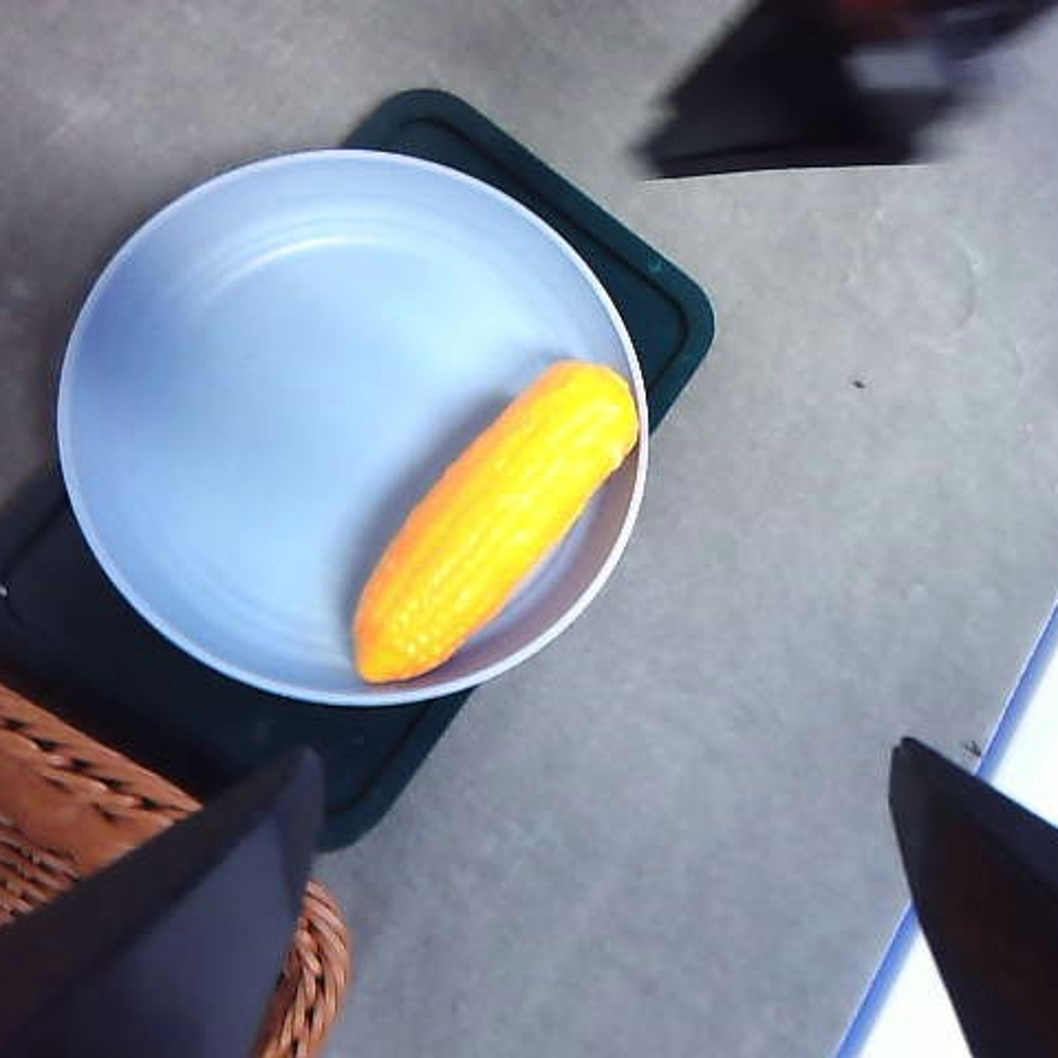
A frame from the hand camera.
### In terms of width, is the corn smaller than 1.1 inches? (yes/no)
No

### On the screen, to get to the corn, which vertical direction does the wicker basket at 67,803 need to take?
Up

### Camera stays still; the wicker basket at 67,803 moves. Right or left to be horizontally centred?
Right

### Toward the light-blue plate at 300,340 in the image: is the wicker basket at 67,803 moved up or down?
Up

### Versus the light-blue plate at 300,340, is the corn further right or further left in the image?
Right

